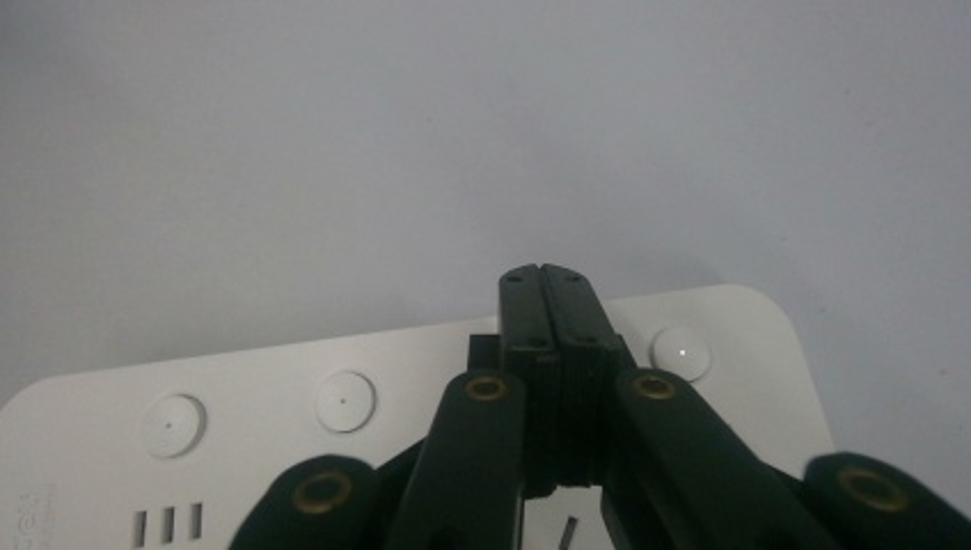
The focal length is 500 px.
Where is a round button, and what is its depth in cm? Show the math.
Pixel: (344, 395)
Endpoints: (345, 372), (345, 431)
Size in the image = 431 − 372 = 59 px
Physical size ≈ 1.4 cm
Distance from the camera = focal length × physical size / size in the image = 500 × 1.4 / 59 = 11.9 cm
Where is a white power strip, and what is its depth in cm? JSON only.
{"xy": [147, 448], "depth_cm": 11.8}
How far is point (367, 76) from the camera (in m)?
0.191
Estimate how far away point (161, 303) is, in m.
0.162
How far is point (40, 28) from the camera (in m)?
0.200
